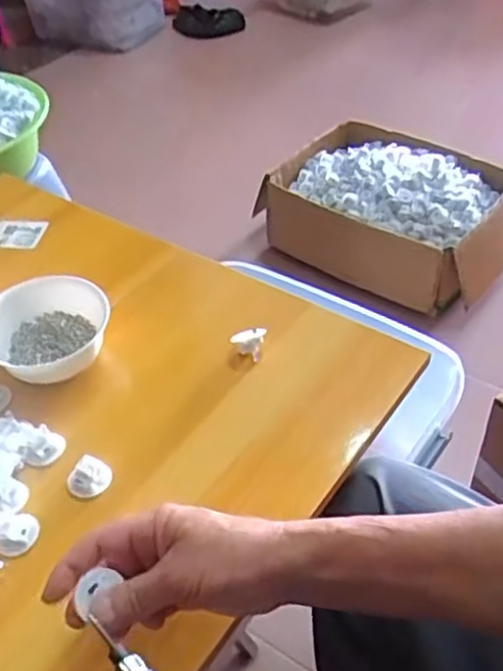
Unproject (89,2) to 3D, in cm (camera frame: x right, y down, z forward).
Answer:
(-43.7, -90.3, 197.9)

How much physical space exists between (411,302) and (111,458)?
0.809m

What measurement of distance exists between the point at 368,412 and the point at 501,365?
73.7 cm

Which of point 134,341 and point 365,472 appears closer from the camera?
point 365,472

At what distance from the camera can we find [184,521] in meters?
0.424

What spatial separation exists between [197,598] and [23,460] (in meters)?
0.222

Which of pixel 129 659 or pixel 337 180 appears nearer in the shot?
pixel 129 659

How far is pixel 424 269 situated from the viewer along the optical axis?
3.943ft

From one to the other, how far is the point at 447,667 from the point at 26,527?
1.104 ft

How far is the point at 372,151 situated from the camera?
134.7 centimetres

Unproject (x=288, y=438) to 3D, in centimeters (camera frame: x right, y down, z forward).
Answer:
(3.2, 8.8, 58.3)

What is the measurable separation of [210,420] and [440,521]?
0.229 m

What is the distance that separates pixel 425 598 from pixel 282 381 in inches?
10.01

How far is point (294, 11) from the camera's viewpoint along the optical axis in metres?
1.981

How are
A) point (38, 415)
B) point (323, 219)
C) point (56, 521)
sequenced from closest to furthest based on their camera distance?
point (56, 521) < point (38, 415) < point (323, 219)

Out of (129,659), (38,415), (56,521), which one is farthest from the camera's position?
(38,415)

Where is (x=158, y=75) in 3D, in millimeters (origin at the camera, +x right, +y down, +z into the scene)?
(-244, -693, 1923)

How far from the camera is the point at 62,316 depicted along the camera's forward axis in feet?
2.187

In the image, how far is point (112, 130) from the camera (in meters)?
1.934

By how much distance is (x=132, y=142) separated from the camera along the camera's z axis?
6.389 ft

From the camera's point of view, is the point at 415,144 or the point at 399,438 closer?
the point at 399,438

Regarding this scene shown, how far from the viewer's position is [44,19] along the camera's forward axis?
2073 millimetres

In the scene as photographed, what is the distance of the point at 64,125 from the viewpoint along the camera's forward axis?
6.296 ft
